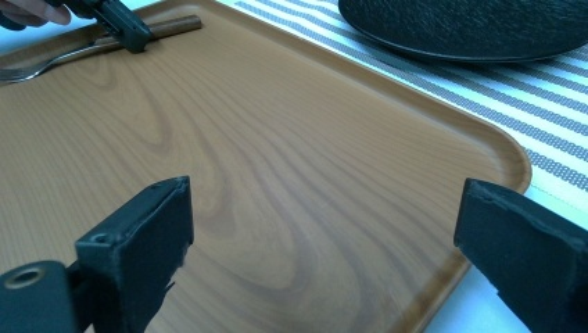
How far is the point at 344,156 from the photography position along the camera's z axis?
178mm

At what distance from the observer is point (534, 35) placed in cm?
24.0

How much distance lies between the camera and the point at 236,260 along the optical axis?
140mm

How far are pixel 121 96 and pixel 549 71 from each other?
0.330m

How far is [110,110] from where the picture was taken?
22.5 cm

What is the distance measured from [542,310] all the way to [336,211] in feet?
0.312

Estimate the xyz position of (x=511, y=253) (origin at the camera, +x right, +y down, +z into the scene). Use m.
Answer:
(0.053, 0.021, 0.073)

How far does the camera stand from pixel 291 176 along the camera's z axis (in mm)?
170

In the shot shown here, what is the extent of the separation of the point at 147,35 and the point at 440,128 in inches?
10.13

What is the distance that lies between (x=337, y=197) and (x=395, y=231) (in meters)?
0.033

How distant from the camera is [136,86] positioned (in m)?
0.243

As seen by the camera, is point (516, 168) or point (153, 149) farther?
point (153, 149)

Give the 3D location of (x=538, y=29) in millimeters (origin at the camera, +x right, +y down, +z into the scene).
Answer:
(200, -112, 245)

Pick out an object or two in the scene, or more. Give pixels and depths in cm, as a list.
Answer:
- fork [42,65]: 27.1 cm

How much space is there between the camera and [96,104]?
0.756ft

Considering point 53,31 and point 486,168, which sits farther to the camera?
point 53,31

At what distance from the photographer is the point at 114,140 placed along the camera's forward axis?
0.661ft

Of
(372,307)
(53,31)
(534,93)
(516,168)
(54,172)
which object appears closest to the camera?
(372,307)
